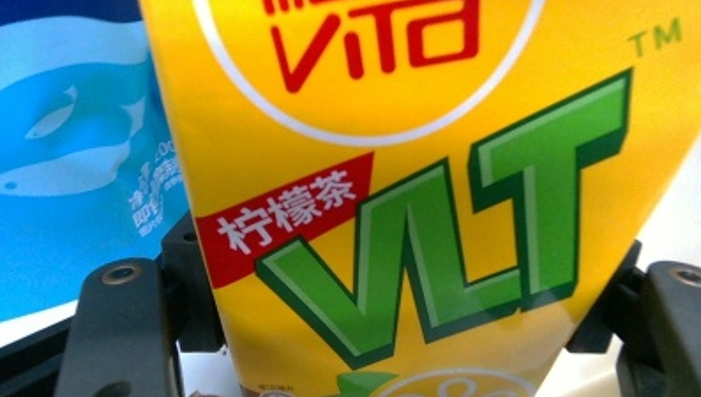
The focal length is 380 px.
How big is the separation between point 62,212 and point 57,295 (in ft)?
0.120

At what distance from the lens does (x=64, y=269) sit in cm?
11.6

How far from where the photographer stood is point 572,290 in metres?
0.065

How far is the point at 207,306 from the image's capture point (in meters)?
0.079

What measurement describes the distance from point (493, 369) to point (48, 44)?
4.47 inches

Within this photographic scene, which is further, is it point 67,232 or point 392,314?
point 67,232

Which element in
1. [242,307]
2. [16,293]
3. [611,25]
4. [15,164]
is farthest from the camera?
[16,293]

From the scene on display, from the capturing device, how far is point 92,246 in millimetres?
115

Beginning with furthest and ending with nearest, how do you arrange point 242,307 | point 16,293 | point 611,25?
point 16,293
point 242,307
point 611,25

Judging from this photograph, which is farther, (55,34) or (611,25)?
(55,34)

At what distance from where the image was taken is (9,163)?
0.285 ft

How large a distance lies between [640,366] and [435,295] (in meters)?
0.044

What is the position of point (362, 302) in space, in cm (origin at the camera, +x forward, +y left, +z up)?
(6.2, -0.2, -1.7)

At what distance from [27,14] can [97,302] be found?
57mm

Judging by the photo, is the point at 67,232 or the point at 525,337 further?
the point at 67,232

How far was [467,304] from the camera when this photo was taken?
64mm

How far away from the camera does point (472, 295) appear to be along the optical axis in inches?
2.47

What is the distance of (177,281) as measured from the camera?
78mm

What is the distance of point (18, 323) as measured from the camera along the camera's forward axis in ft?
0.389

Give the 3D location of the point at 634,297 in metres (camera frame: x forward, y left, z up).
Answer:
(0.072, -0.054, -0.019)

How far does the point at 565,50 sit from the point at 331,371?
2.61 inches

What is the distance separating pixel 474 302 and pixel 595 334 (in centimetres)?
3.8

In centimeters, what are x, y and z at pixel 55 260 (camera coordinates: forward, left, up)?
(11.2, 8.6, -1.8)
